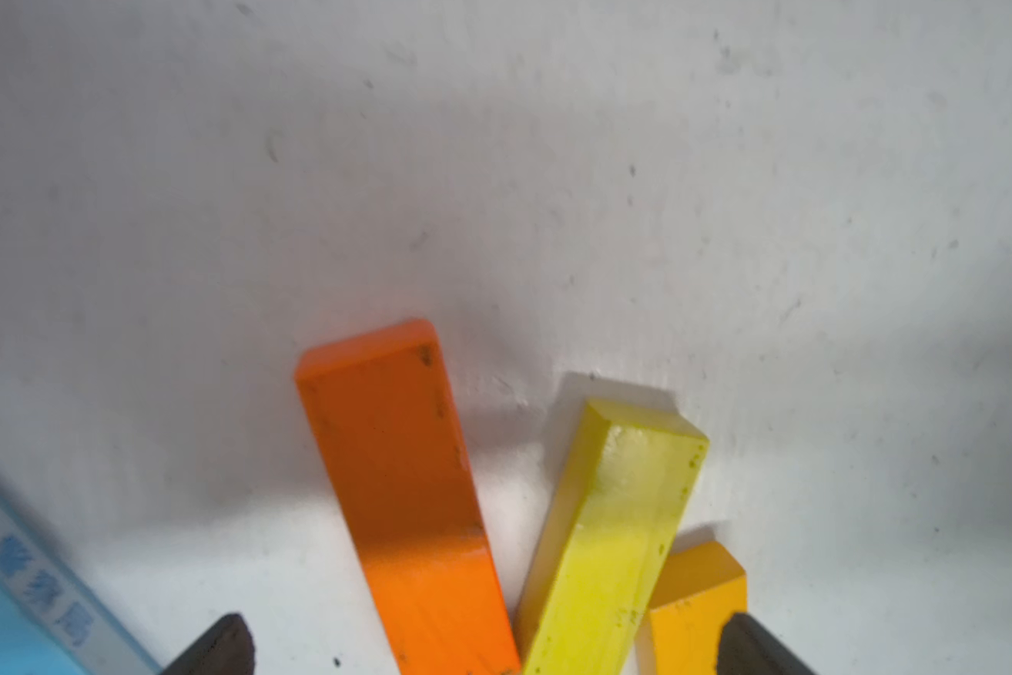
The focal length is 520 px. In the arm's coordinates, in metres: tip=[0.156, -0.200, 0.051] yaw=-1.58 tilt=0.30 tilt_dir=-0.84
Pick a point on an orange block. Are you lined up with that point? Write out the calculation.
Orange block: at (398, 497)
Going straight down, the gripper lands at: (436, 549)
Gap right in the image ≈ -0.007 m
Gap up in the image ≈ 0.013 m
Image right, in the arm's axes = (cos(yaw), sin(yaw)) = (cos(-1.58), sin(-1.58)) = (-0.009, -1.000)
Image up, in the arm's axes = (-sin(yaw), cos(yaw)) = (1.000, -0.009)
Move = gap right × image right + gap up × image up = -0.007 × (-0.009, -1.000) + 0.013 × (1.000, -0.009) = (0.013, 0.007) m
Goal = tip + move = (0.156, -0.200) + (0.013, 0.007) = (0.169, -0.193) m
Distance to move = √(0.013² + 0.007²) = 0.015 m
Lined up (within 0.02 m)? 0.015 < 0.02, so yes
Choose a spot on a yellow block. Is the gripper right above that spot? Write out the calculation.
Yellow block: at (606, 562)
Going straight down, the gripper lands at: (436, 549)
Gap right in the image ≈ 0.044 m
Gap up in the image ≈ -0.014 m
Image right, in the arm's axes = (cos(yaw), sin(yaw)) = (cos(-1.58), sin(-1.58)) = (-0.009, -1.000)
Image up, in the arm's axes = (-sin(yaw), cos(yaw)) = (1.000, -0.009)
Move = gap right × image right + gap up × image up = 0.044 × (-0.009, -1.000) + (-0.014) × (1.000, -0.009) = (-0.014, -0.044) m
Goal = tip + move = (0.156, -0.200) + (-0.014, -0.044) = (0.142, -0.244) m
Distance to move = √((-0.014)² + (-0.044)²) = 0.046 m
Lined up (within 0.02 m)? 0.046 ≥ 0.02, so no
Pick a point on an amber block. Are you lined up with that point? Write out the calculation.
Amber block: at (689, 643)
Going straight down, the gripper lands at: (436, 549)
Gap right in the image ≈ 0.071 m
Gap up in the image ≈ -0.042 m
Image right, in the arm's axes = (cos(yaw), sin(yaw)) = (cos(-1.58), sin(-1.58)) = (-0.009, -1.000)
Image up, in the arm's axes = (-sin(yaw), cos(yaw)) = (1.000, -0.009)
Move = gap right × image right + gap up × image up = 0.071 × (-0.009, -1.000) + (-0.042) × (1.000, -0.009) = (-0.043, -0.071) m
Goal = tip + move = (0.156, -0.200) + (-0.043, -0.071) = (0.113, -0.271) m
Distance to move = √((-0.043)² + (-0.071)²) = 0.083 m
Lined up (within 0.02 m)? 0.083 ≥ 0.02, so no
